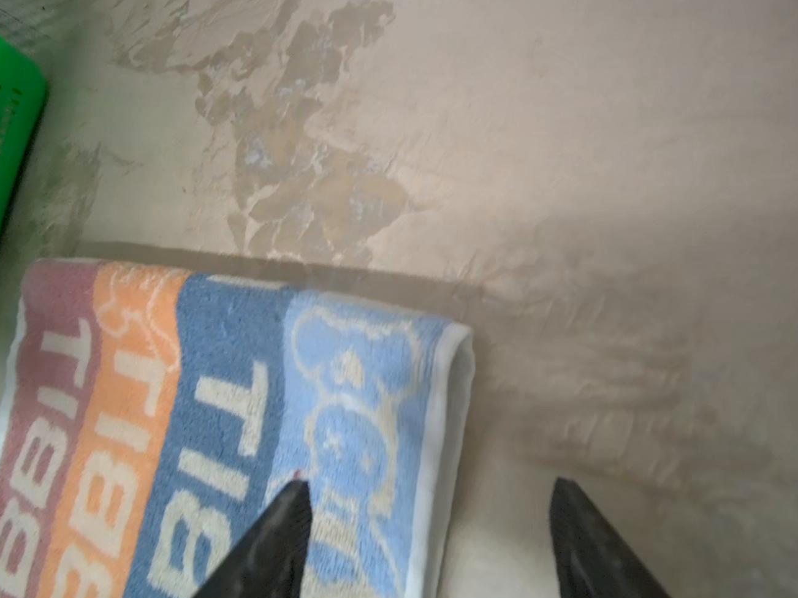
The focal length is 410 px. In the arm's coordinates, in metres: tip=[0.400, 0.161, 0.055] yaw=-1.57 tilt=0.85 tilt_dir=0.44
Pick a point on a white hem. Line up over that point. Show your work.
White hem: at (444, 452)
Where the gripper would land: (480, 482)
Offset right in the image ≈ -0.007 m
Offset up in the image ≈ 0.009 m
Image right, in the arm's axes = (cos(yaw), sin(yaw)) = (cos(-1.57), sin(-1.57)) = (0.001, -1.000)
Image up, in the arm's axes = (-sin(yaw), cos(yaw)) = (1.000, 0.001)
Move = offset right · image right + offset up · image up = -0.007 · (0.001, -1.000) + 0.009 · (1.000, 0.001) = (0.009, 0.007) m
Target = tip + move = (0.400, 0.161) + (0.009, 0.007) = (0.409, 0.168) m
Distance to move = √(0.009² + 0.007²) = 0.011 m
Lined up to begin with (within 0.02 m)? 0.011 < 0.02, so yes
